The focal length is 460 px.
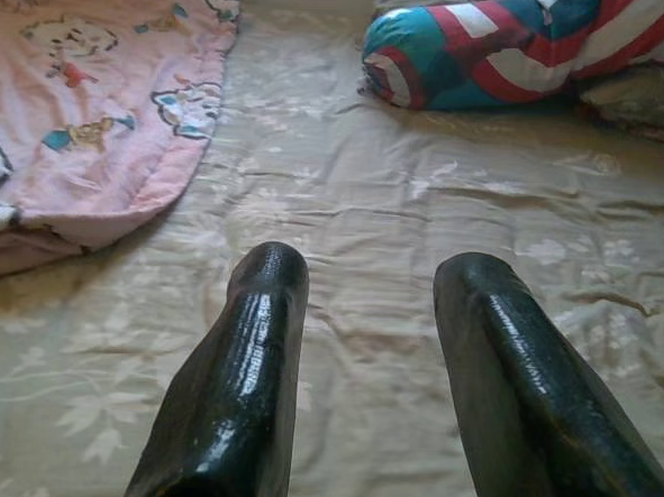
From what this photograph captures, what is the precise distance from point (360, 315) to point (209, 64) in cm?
68.5

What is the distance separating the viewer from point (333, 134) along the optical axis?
83.8 cm

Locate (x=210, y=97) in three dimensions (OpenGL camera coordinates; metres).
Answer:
(-0.228, 0.284, -0.850)

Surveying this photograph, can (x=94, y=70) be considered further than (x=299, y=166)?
Yes

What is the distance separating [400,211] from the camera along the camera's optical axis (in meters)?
0.694

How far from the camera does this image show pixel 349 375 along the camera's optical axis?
47.1cm

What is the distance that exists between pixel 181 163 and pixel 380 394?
1.486 feet

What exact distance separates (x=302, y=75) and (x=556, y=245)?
645mm

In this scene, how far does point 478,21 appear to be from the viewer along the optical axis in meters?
0.864

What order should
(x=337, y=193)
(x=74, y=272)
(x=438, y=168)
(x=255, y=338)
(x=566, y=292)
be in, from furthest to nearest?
(x=438, y=168)
(x=337, y=193)
(x=566, y=292)
(x=74, y=272)
(x=255, y=338)

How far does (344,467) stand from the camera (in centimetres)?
39.9

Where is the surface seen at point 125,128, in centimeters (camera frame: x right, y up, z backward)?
(-33.1, 19.2, -72.6)

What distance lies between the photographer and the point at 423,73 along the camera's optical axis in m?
0.868

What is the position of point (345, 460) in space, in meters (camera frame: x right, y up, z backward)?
(0.012, -0.190, -0.404)

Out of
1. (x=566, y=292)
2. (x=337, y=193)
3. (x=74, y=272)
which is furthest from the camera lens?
(x=337, y=193)

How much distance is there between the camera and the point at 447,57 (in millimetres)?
857

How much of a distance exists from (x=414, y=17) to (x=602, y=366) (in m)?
0.702

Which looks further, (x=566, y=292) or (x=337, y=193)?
(x=337, y=193)

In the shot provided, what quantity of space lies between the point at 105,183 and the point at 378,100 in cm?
56.9

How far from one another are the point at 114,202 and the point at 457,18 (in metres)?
0.711

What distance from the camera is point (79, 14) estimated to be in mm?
1039

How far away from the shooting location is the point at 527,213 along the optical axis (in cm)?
73.1

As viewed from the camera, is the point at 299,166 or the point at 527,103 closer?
the point at 299,166
